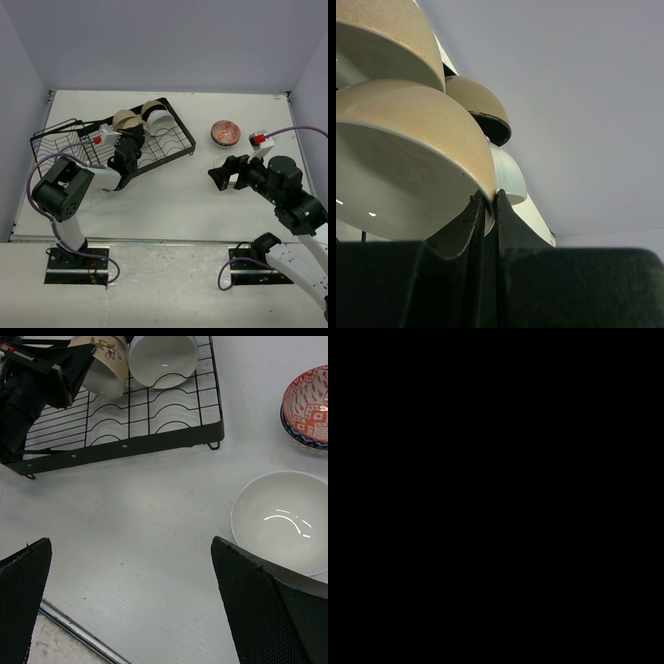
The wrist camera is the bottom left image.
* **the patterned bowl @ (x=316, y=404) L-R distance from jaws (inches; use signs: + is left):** -10.0
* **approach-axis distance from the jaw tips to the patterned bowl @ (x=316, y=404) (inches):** 10.2
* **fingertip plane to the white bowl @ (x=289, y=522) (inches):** 4.7
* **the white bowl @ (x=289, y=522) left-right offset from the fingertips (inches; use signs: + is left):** -7.9
